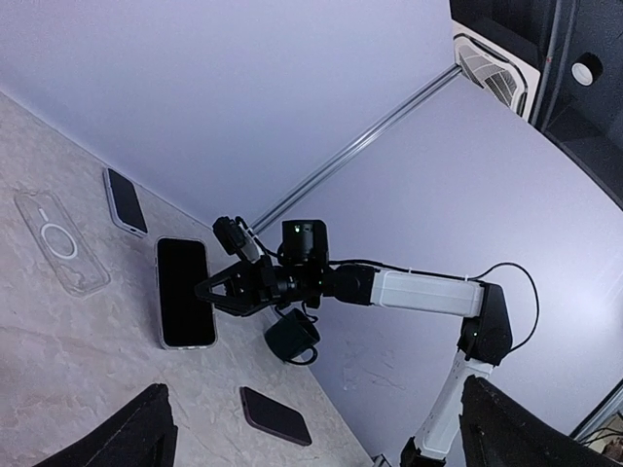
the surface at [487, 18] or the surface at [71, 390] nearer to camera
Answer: the surface at [71, 390]
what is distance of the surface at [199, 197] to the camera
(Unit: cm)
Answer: 83.3 centimeters
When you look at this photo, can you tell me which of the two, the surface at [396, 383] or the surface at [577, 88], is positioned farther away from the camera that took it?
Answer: the surface at [577, 88]
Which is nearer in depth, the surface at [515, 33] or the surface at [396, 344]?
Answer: the surface at [396, 344]
